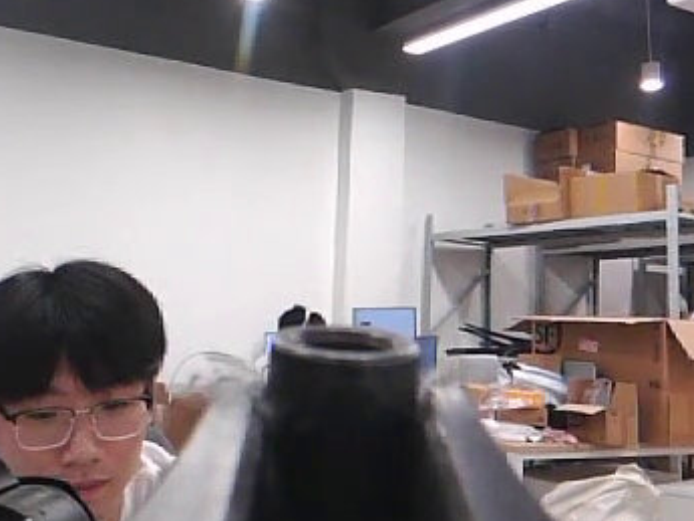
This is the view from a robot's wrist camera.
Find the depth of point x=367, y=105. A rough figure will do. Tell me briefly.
Its depth is about 4.8 meters.

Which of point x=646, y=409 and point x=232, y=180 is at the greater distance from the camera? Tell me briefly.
It's point x=232, y=180.

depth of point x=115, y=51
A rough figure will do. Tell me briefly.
4.1 meters from the camera.

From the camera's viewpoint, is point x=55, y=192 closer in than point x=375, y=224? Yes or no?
yes

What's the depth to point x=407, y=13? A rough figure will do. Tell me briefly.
4.7 meters from the camera.

